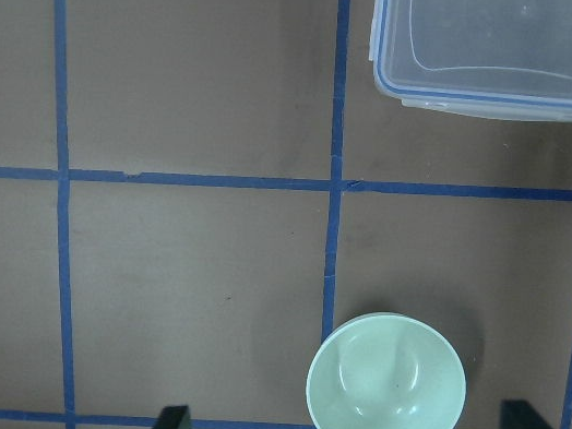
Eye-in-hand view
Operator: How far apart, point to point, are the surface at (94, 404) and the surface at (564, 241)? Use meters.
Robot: 0.472 meters
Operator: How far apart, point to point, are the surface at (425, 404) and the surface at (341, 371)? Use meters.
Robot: 0.082 meters
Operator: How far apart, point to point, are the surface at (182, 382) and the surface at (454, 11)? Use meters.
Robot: 0.403 meters
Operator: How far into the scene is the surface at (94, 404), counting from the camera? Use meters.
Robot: 0.496 meters
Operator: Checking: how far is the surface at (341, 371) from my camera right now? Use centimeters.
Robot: 47.4 centimeters
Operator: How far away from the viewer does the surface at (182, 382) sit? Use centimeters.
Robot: 48.9 centimeters
